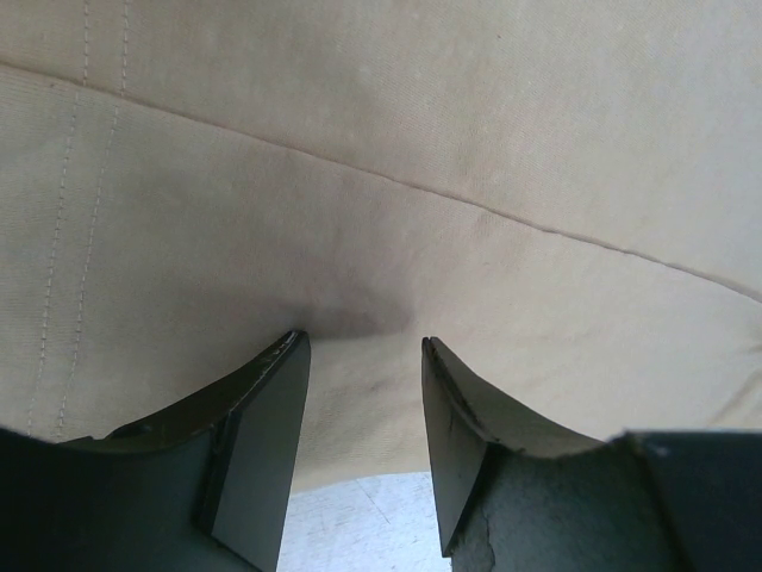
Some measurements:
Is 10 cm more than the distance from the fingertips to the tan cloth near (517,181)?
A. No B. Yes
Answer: B
